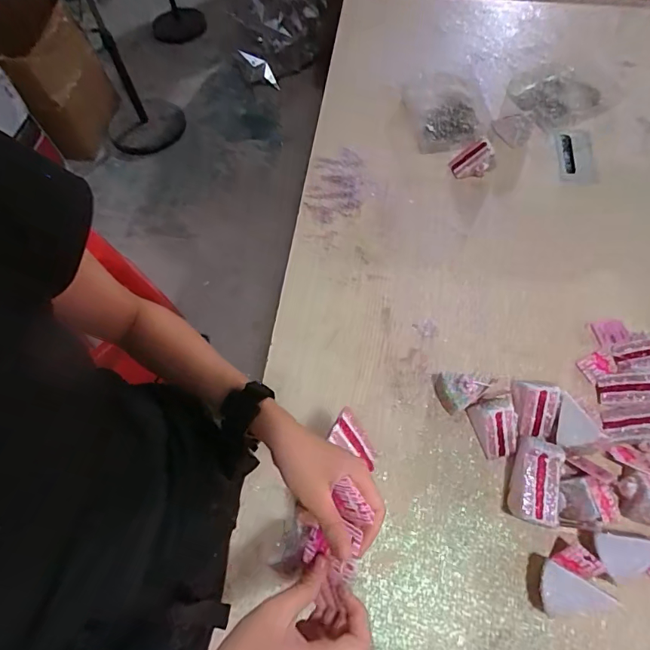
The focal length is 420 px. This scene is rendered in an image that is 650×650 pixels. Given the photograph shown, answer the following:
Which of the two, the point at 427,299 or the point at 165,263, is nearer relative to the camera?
the point at 427,299

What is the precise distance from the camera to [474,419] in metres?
0.645

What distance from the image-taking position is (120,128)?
2.077 m

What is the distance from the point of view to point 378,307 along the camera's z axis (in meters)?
0.768

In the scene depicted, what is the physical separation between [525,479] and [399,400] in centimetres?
21.5

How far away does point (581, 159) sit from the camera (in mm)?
910

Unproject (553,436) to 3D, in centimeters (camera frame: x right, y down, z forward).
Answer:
(35.4, 17.3, 65.0)

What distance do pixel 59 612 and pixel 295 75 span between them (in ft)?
7.715

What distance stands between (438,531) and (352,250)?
1.672ft

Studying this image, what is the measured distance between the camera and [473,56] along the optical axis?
1.094 metres

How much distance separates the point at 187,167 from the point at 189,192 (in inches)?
6.24

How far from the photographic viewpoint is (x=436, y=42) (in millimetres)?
1236

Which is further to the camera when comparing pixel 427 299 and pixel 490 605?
pixel 427 299

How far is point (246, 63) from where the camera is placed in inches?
86.71

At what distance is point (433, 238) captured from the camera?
843 mm

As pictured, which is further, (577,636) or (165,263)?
(165,263)

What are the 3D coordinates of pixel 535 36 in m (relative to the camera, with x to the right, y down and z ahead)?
(0.590, -0.807, 1.170)

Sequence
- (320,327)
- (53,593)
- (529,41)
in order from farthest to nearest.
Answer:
(529,41), (320,327), (53,593)

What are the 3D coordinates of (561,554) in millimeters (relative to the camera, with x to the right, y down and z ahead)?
(327, 318, 579)

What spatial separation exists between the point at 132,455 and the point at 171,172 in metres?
1.937

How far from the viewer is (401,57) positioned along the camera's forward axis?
4.065 feet

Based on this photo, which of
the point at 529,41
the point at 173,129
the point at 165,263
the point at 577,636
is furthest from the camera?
the point at 173,129

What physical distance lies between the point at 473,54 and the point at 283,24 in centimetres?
138.2
